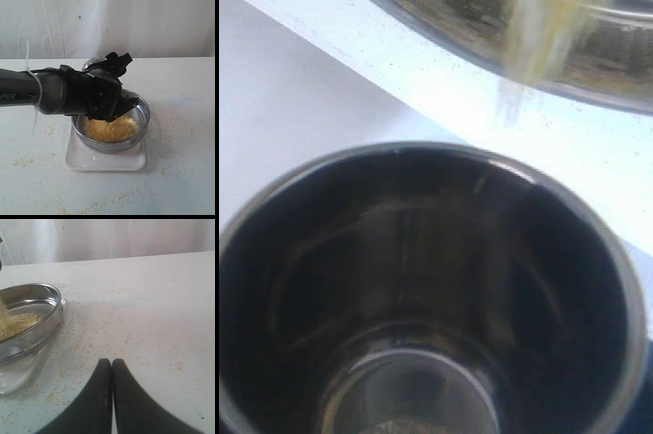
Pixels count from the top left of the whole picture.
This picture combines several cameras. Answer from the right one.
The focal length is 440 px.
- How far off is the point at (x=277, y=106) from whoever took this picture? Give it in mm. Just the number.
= 465
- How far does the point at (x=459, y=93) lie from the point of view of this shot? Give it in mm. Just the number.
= 376
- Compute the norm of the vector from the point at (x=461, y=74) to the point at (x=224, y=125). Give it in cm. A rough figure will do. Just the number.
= 26
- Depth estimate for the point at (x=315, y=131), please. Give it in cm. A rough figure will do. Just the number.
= 48
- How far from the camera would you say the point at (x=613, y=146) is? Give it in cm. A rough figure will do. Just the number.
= 33
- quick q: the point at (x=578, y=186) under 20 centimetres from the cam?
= No
